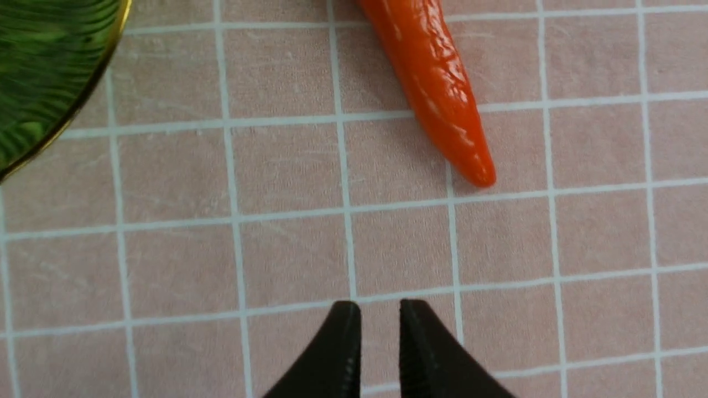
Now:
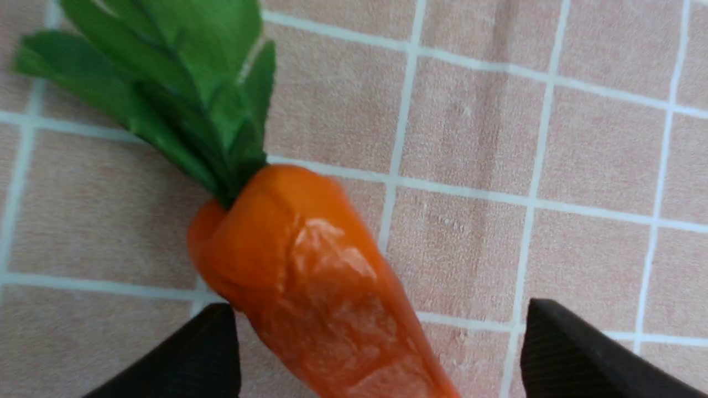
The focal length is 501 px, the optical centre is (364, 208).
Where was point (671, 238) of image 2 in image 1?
out of view
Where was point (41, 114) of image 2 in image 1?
out of view
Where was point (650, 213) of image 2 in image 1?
out of view
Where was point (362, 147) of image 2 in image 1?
out of view
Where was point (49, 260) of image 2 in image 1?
out of view
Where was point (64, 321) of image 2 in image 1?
out of view
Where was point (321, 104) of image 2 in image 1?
out of view
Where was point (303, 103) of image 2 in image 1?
out of view
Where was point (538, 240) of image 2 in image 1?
out of view
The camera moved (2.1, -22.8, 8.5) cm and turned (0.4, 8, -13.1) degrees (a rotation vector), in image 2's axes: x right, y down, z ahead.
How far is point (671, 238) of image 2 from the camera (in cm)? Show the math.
In image 1: out of view, so can't triangulate
Estimated depth ≈ 21.1 cm
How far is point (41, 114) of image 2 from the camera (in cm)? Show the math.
In image 1: out of view, so can't triangulate
Estimated depth ≈ 15.5 cm
